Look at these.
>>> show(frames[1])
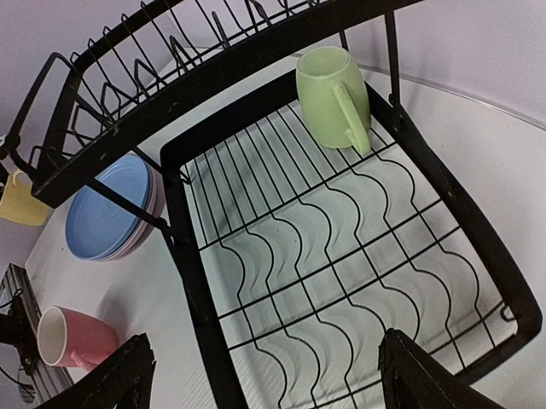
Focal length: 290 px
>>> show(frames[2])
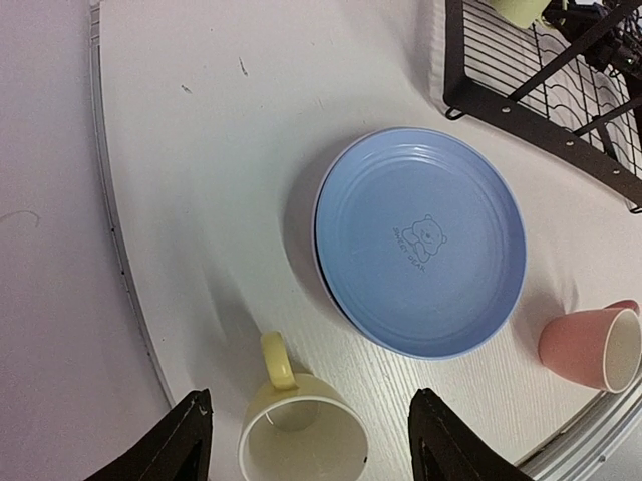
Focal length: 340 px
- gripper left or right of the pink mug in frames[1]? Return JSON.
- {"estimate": "right"}
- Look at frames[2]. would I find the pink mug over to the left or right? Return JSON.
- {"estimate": "right"}
